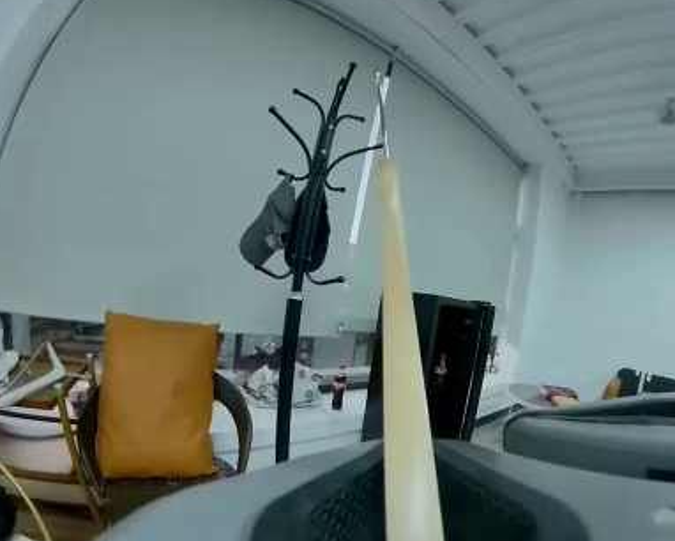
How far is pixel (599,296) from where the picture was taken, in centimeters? 203.2 cm
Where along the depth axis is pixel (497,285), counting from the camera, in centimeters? 209.6 cm
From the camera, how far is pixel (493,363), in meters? 2.063 m
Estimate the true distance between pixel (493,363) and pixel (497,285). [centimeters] 74.3 cm
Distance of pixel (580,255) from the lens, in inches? 90.4 in
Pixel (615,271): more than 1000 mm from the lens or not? yes
